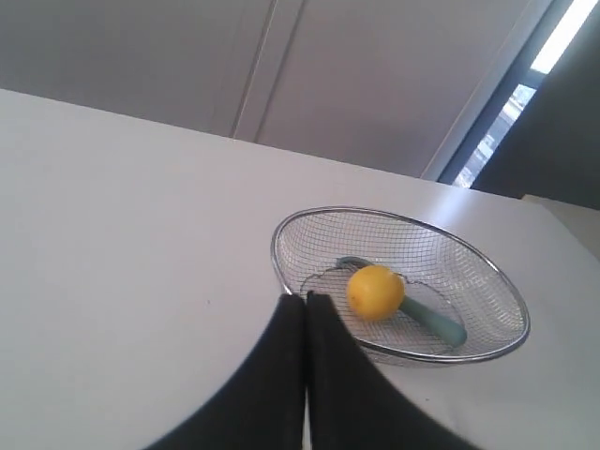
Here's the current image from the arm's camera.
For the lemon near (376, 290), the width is 5.9 centimetres.
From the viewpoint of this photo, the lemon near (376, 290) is 45.8 centimetres away.
